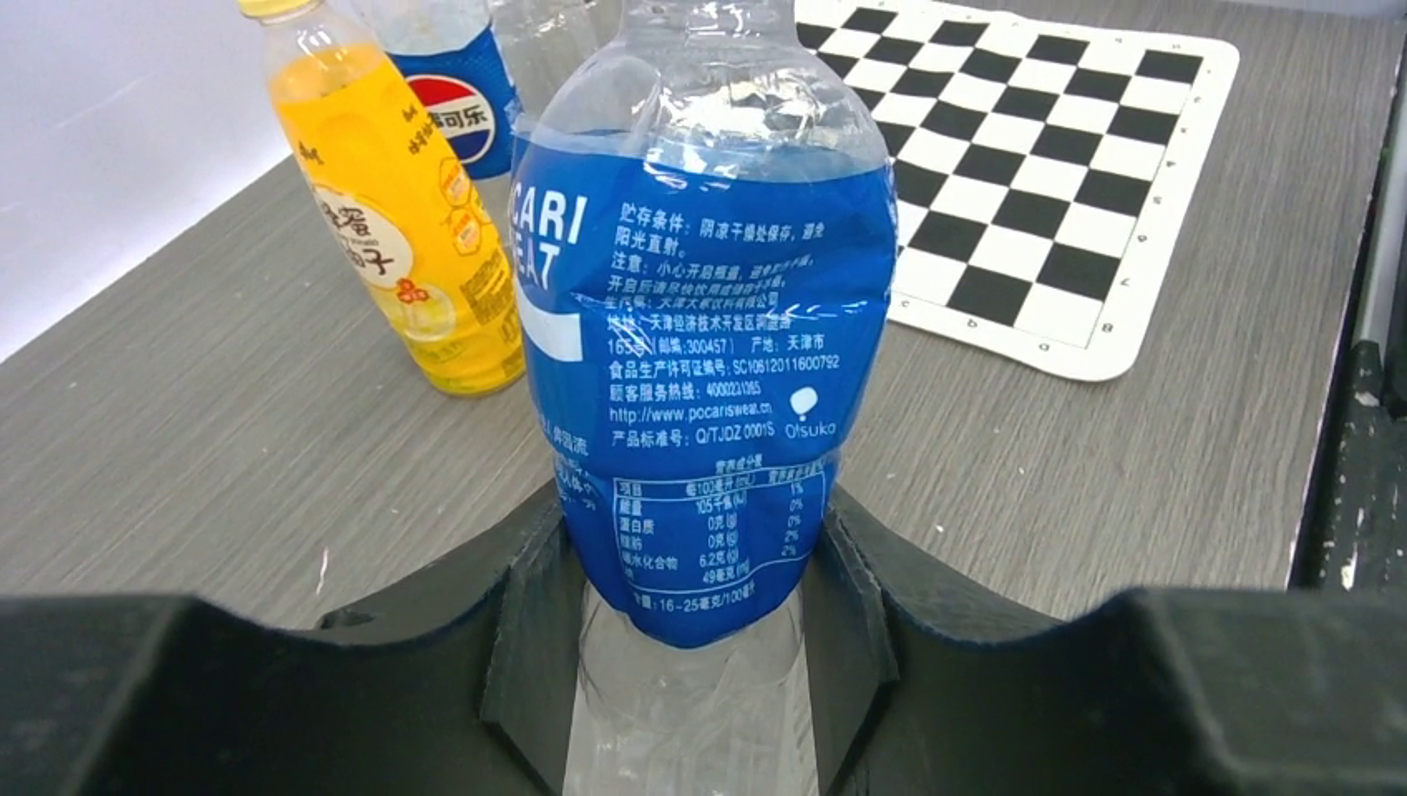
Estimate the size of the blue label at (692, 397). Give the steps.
Real size ≈ 6.6 cm
Opposite edges: (677, 645), (706, 178)
Apparent size = √((706 − 677)² + (645 − 178)²) = 468 px
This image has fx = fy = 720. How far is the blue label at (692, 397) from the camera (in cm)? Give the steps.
Distance from the camera = focal length × real size / apparent size = 720 × 6.6 / 468 = 10.2 cm
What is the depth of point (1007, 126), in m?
0.480
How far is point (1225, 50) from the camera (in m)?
0.500
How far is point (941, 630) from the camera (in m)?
0.064
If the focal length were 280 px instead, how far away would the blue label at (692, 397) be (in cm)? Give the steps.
Distance from the camera = focal length × real size / apparent size = 280 × 6.6 / 468 = 3.9 cm
